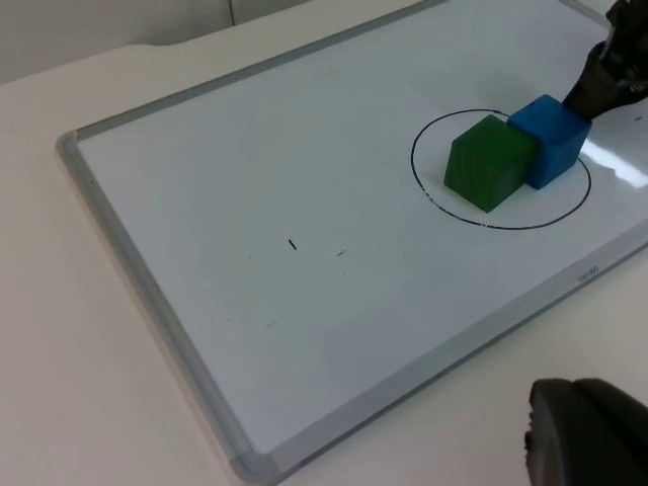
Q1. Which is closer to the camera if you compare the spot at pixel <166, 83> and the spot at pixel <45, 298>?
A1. It looks like the spot at pixel <45, 298> is nearer.

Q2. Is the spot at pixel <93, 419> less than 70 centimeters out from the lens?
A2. yes

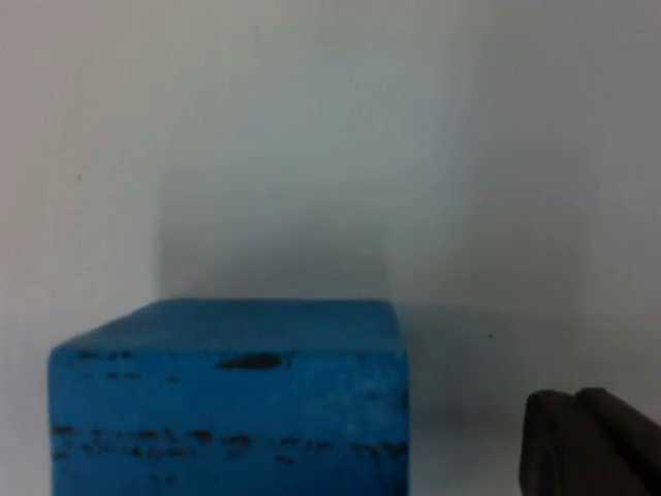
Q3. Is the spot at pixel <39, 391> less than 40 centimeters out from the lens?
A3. yes

